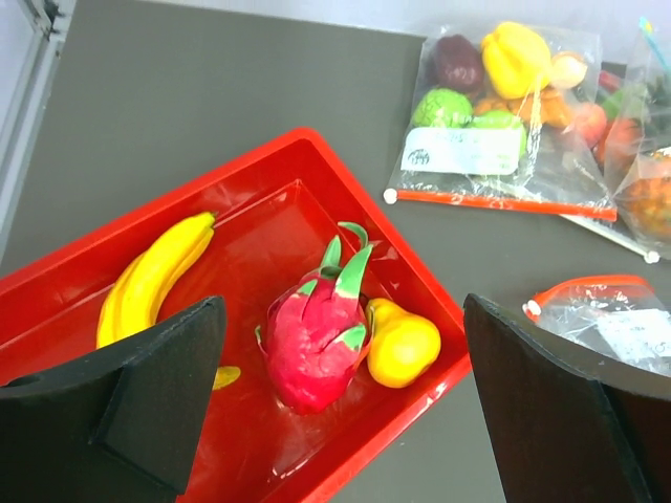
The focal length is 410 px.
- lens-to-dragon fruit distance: 33.2 cm
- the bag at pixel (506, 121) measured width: 25.1 cm
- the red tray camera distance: 47.6 cm
